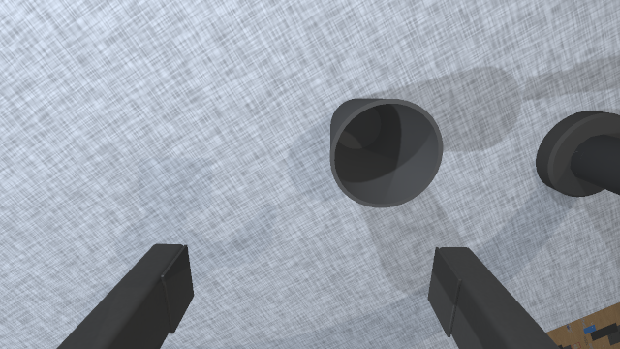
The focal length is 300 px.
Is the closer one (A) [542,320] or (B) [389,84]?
(B) [389,84]

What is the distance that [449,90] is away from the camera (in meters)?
0.299

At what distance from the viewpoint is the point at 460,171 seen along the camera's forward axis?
32.9cm

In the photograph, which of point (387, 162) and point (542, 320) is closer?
point (387, 162)

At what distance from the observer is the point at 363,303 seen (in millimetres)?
388

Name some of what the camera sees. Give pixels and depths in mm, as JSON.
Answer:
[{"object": "cup", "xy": [384, 150], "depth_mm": 283}]

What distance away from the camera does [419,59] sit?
0.288m

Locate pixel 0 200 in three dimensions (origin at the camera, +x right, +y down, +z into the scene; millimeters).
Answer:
(-328, 27, 321)

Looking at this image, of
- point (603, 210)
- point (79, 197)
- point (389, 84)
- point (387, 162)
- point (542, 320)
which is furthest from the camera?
point (542, 320)

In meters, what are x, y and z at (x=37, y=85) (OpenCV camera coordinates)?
(-0.255, -0.083, 0.284)

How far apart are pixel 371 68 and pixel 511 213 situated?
9.29 inches

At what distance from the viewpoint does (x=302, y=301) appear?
382 mm

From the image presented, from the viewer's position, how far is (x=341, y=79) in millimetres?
292

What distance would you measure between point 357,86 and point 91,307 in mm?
410

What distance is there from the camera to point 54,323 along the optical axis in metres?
0.380

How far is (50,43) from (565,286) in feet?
2.067

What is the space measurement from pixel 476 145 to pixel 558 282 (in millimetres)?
230

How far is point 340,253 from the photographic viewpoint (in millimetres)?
360
